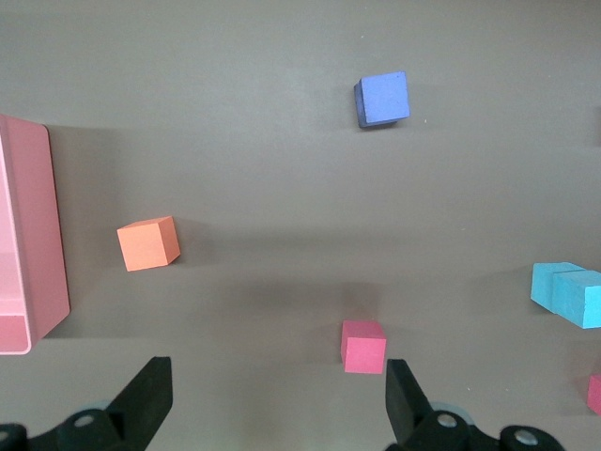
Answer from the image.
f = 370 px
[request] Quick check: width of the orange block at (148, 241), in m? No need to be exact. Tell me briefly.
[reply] Something like 0.08m.
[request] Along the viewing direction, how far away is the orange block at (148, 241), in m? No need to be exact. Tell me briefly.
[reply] Around 0.51m.
